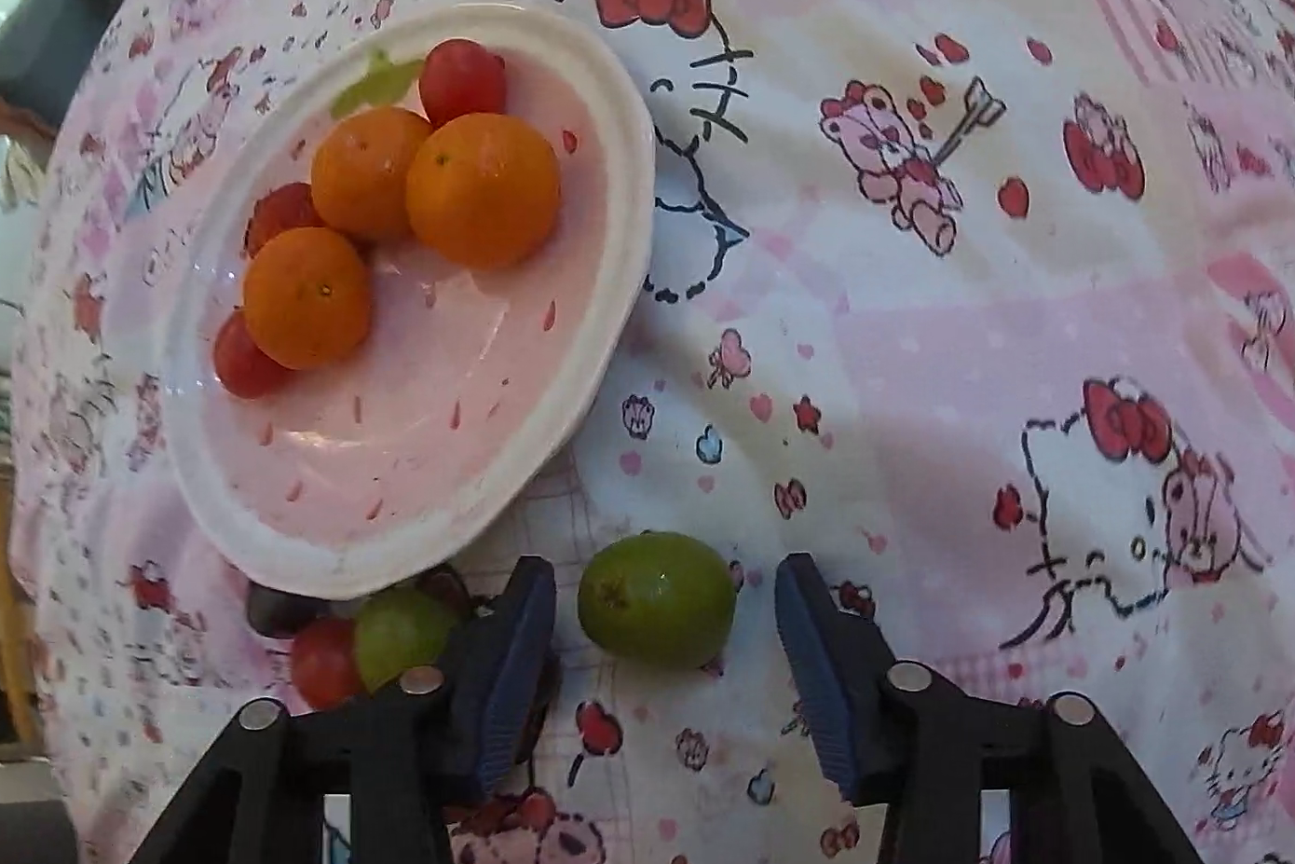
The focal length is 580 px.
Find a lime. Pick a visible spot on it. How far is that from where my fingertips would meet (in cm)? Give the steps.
Where the fingertips would meet: pixel (670, 583), depth ≈ 12.9 cm
Lime: pixel (654, 593), depth ≈ 10.9 cm
Ahead = object depth − fingertip depth = 10.9 − 12.9 = -2.0 cm
Right of the fingertips ≈ -0.3 cm
Down from the fingertips ≈ -0.4 cm
Distance = √(ahead² + right² + down²) = √((-2.0)² + (-0.3)² + (-0.4)²) = 2.1 cm
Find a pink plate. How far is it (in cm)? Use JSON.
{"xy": [354, 479], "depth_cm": 15.6}
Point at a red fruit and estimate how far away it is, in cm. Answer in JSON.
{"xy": [463, 79], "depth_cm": 14.7}
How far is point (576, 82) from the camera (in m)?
0.144
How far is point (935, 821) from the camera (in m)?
0.049
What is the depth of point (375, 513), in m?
0.145
